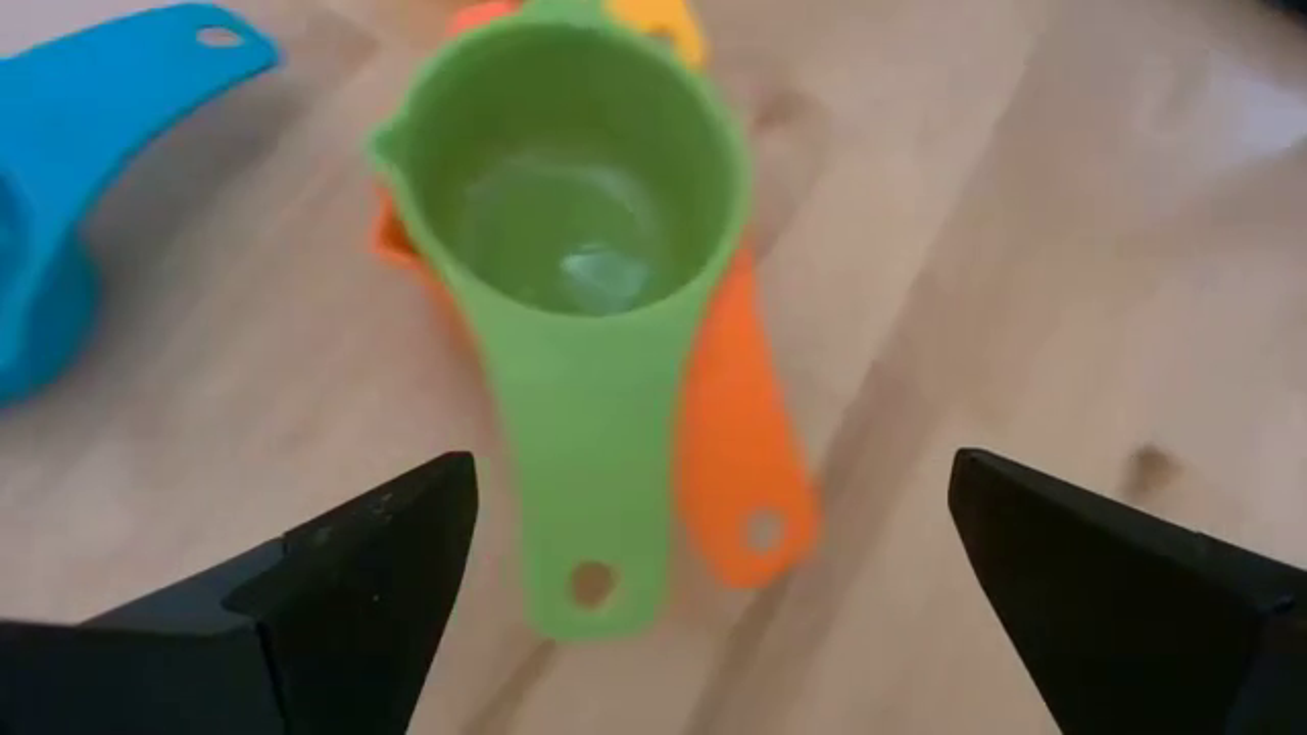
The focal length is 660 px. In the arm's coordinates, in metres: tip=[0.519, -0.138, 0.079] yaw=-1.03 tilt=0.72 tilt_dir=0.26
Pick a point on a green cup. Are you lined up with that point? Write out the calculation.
Green cup: pixel (574, 194)
Going straight down, the gripper lands at: (673, 513)
Offset right in the picture ≈ -0.021 m
Offset up in the picture ≈ 0.094 m
Picture right, in the arm's axes = (cos(yaw), sin(yaw)) = (cos(-1.03), sin(-1.03)) = (0.515, -0.857)
Picture up, in the arm's axes = (-sin(yaw), cos(yaw)) = (0.857, 0.515)
Move = offset right * picture right + offset up * picture up = -0.021 * (0.515, -0.857) + 0.094 * (0.857, 0.515) = (0.070, 0.066) m
New position = tip + move = (0.519, -0.138) + (0.070, 0.066) = (0.589, -0.072) m
Distance to move = sqrt(0.070^2 + 0.066^2) = 0.096 m
Lined up (within 0.02 m)? 0.096 >= 0.02, so no
